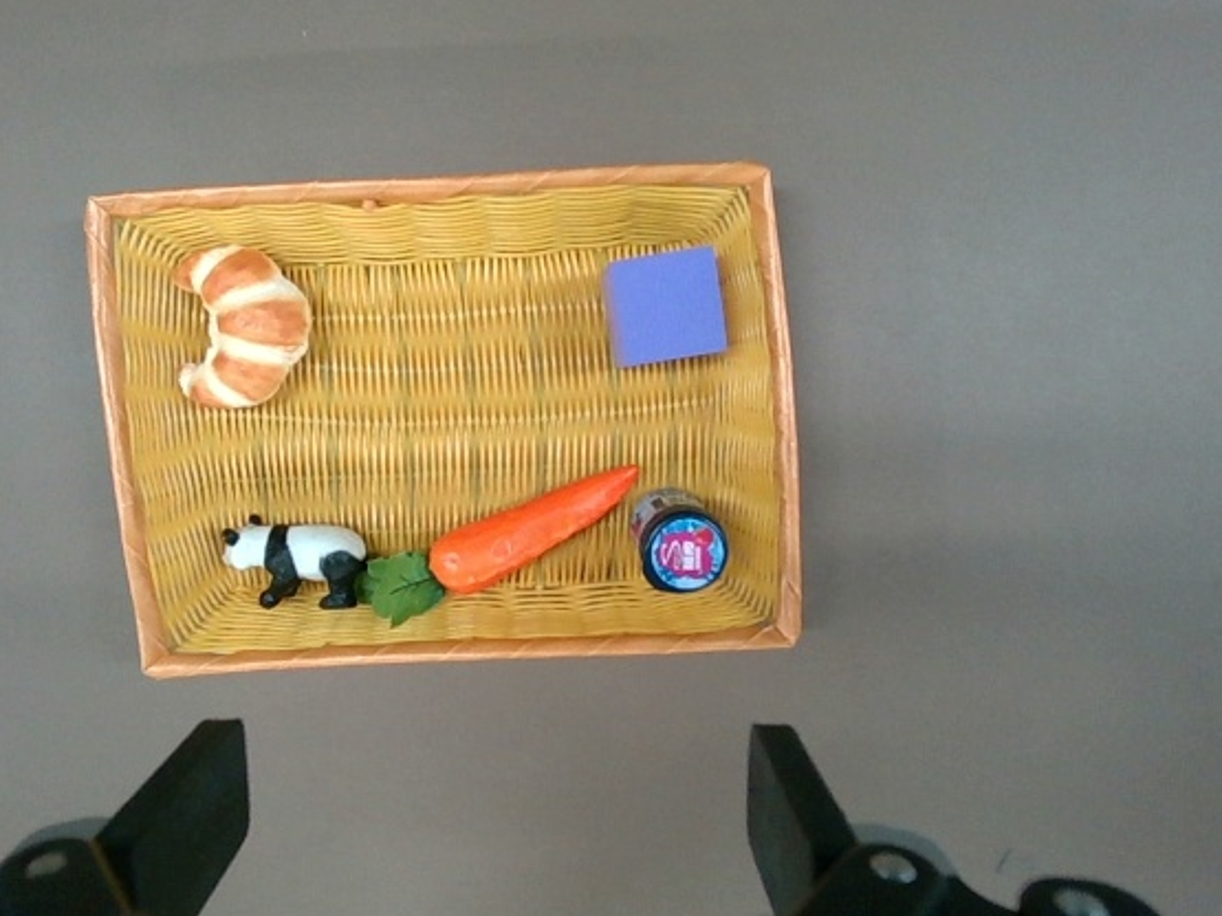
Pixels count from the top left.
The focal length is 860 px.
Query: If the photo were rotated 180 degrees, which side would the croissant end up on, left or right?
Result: right
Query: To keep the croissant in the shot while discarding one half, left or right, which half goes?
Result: right
